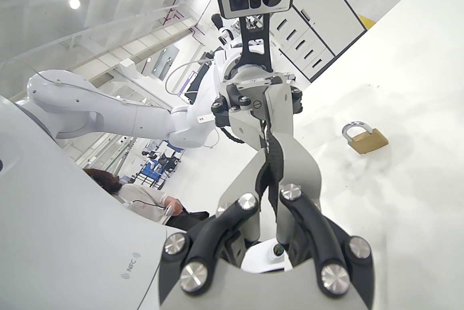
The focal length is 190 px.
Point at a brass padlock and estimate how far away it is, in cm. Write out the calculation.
Location: (370, 140)
Edge pixels: (353, 148), (372, 128)
Size in pixels = √((372 − 353)² + (148 − 128)²) = 28 px
Physical size ≈ 3.8 cm
Depth = focal length × physical size ÷ size in pixels = 190 × 3.8 ÷ 28 = 25.8 cm
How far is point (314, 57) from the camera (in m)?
2.095
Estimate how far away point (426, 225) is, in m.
0.177
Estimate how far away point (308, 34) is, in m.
1.950
